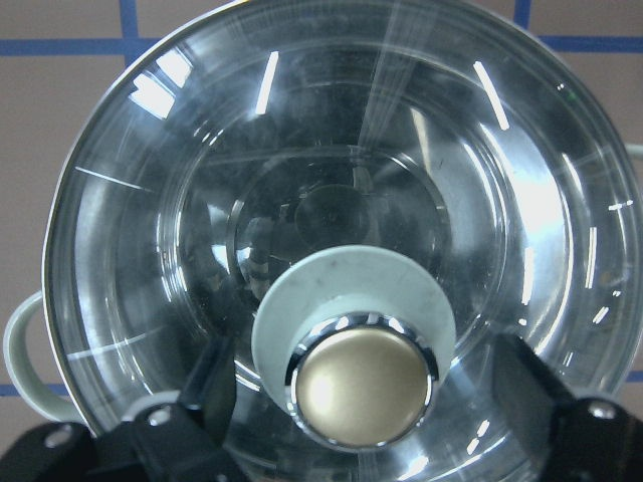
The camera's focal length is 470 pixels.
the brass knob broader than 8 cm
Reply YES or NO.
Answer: NO
